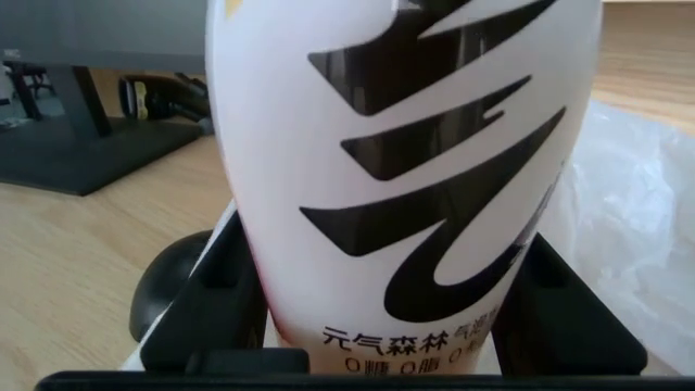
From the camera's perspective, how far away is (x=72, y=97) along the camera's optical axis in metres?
0.392

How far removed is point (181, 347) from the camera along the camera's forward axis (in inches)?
2.57

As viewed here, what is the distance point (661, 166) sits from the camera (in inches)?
6.97

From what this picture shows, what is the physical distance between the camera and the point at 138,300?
189 millimetres

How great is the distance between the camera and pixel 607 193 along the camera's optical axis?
0.176 metres

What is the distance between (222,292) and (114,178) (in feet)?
1.081

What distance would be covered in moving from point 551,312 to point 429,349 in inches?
1.04

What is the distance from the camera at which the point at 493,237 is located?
6.3 centimetres

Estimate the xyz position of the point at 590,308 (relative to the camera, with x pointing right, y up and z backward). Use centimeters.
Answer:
(5.2, -2.4, -7.4)

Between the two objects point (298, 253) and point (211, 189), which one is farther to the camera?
point (211, 189)

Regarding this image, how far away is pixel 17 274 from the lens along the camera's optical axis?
8.80 inches

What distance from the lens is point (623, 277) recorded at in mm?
181

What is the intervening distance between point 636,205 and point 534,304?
0.488 ft

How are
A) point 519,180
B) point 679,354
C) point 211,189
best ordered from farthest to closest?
point 211,189
point 679,354
point 519,180

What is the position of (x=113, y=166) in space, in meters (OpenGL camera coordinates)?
(-0.228, 0.027, -0.346)

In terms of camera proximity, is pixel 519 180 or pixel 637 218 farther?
pixel 637 218

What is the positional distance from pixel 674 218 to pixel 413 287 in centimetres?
18.6

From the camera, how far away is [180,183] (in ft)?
1.120

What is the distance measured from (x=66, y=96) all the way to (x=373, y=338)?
47.3 centimetres

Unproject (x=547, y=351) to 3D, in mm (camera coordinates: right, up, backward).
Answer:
(39, -30, -67)

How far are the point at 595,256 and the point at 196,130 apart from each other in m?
0.429

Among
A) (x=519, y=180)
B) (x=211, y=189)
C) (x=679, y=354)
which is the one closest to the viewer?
(x=519, y=180)

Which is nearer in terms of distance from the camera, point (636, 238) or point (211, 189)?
point (636, 238)
